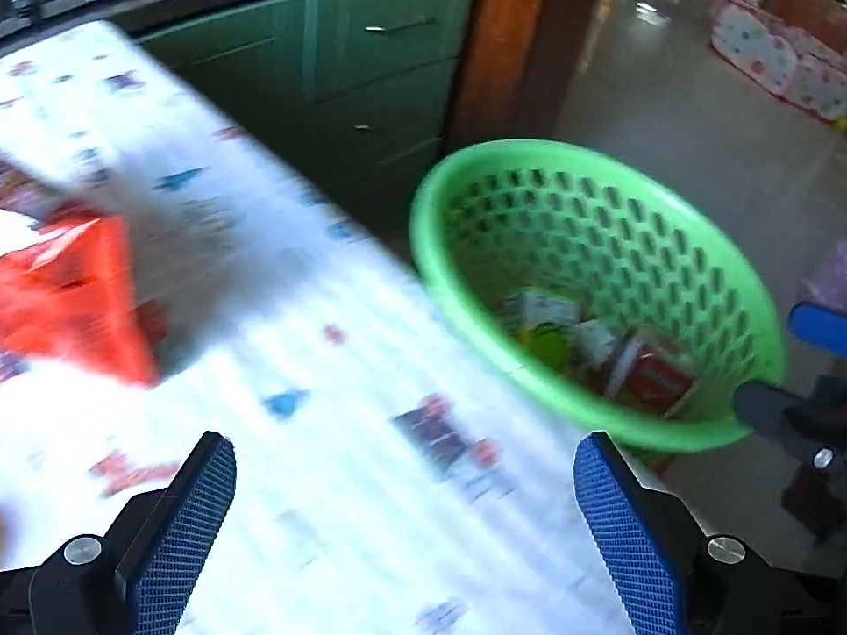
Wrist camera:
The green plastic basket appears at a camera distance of 43.5 cm.
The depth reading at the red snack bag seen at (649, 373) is 36.9 cm.
